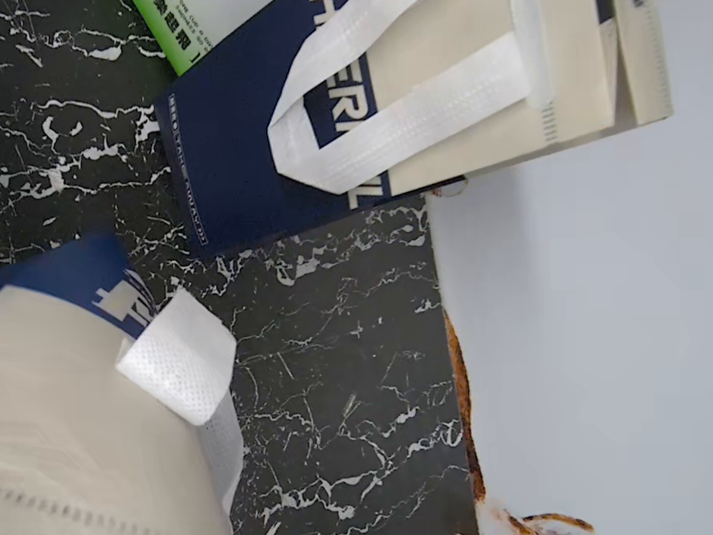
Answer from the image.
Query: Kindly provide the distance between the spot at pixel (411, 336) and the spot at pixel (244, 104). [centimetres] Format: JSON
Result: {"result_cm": 32.6}
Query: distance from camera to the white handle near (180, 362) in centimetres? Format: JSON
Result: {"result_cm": 14.4}
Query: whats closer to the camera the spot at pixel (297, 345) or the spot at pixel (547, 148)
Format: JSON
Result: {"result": "spot at pixel (547, 148)"}
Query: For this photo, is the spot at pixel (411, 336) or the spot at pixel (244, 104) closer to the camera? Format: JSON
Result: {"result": "spot at pixel (244, 104)"}
